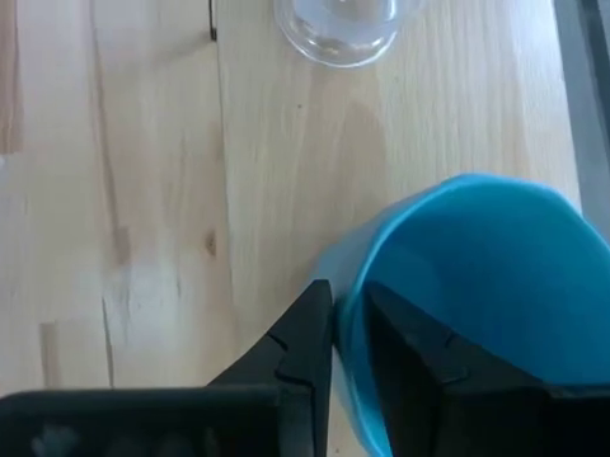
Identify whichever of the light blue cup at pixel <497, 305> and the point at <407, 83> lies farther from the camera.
the point at <407, 83>
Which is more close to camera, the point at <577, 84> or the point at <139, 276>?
the point at <139, 276>
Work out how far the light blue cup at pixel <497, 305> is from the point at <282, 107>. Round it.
5 in
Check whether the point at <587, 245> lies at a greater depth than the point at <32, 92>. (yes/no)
no
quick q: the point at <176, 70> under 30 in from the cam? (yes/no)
yes
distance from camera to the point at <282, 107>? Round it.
8 in
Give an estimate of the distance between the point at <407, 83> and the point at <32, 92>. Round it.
11 in
